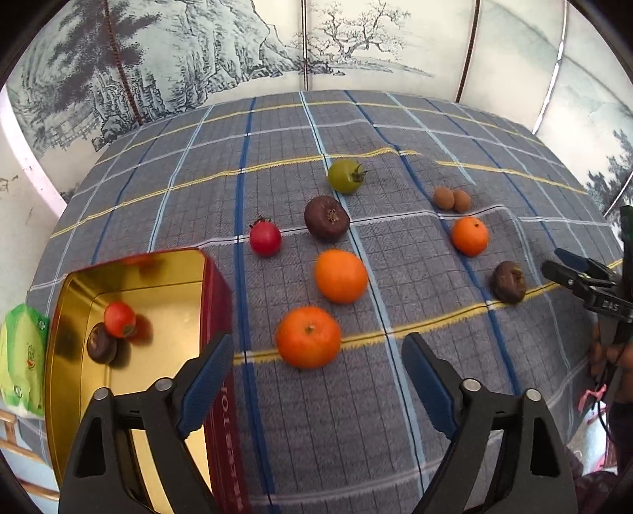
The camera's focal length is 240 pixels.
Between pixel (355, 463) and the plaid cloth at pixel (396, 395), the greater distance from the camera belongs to the plaid cloth at pixel (396, 395).
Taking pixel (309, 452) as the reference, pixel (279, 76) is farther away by 37 cm.
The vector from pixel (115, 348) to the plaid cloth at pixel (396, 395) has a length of 23 cm.
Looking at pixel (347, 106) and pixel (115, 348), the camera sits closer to pixel (115, 348).
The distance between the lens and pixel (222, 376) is 9 cm.
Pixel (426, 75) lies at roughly 50 cm from the camera.
